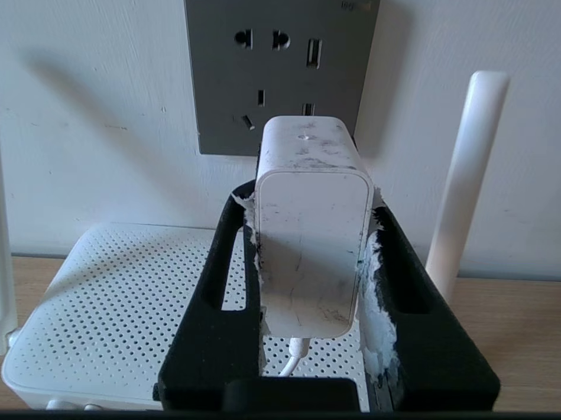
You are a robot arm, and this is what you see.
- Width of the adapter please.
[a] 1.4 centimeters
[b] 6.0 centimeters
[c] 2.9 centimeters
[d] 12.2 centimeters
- [c]
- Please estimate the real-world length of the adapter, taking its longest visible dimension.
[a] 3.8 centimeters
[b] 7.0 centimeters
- [b]
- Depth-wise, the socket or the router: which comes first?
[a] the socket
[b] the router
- [a]
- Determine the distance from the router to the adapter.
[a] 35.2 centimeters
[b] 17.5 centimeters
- [b]
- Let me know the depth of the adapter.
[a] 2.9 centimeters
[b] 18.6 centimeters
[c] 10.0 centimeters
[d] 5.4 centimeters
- [c]
